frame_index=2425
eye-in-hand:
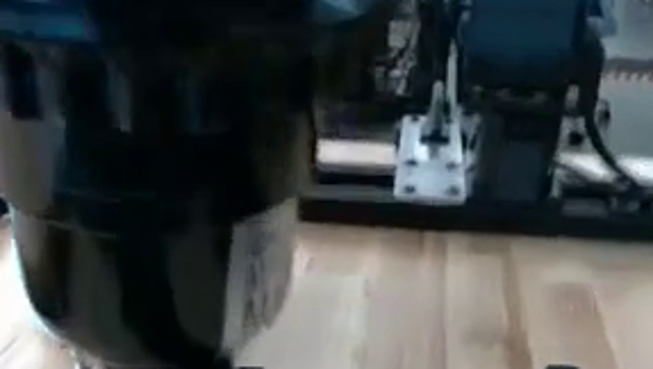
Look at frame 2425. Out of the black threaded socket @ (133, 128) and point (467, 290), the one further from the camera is point (467, 290).
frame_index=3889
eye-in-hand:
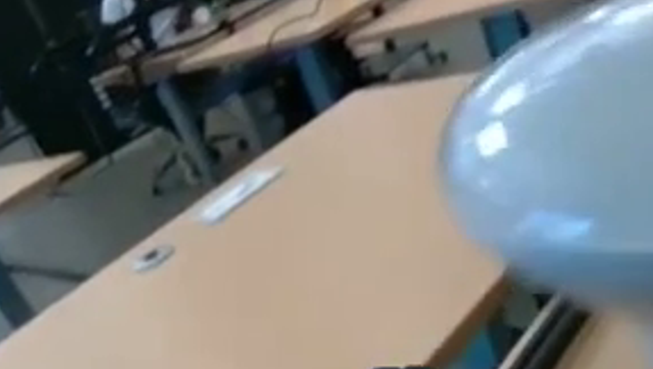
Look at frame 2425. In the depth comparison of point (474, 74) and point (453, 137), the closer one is point (474, 74).
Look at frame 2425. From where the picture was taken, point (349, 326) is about 393 millimetres away.
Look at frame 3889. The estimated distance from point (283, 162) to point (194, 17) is 2433 millimetres.
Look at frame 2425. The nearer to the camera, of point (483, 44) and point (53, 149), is point (53, 149).
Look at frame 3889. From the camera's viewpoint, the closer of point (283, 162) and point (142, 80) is point (283, 162).
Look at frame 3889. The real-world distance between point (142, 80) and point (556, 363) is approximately 2955 millimetres.
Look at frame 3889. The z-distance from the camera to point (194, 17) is 3571 millimetres.
